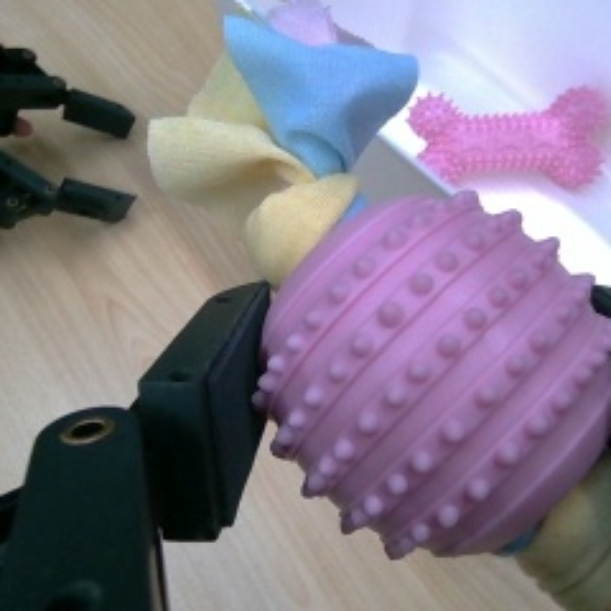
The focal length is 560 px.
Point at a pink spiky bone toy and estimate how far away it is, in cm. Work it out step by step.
Location: (540, 141)
Opposite edges: (423, 137), (591, 137)
Apparent size = 591 - 423 = 168 px
True size ≈ 9.8 cm
Depth = focal length * true size / apparent size = 560 * 9.8 / 168 = 32.7 cm
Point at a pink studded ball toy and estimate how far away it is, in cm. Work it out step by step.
Location: (441, 378)
Opposite edges: (312, 256), (563, 494)
Apparent size = sqrt((563 - 312)^2 + (494 - 256)^2) = 346 px
True size ≈ 5.0 cm
Depth = focal length * true size / apparent size = 560 * 5.0 / 346 = 8.1 cm
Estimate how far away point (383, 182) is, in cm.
20.7
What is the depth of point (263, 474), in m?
0.282
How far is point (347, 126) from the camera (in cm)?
9.6
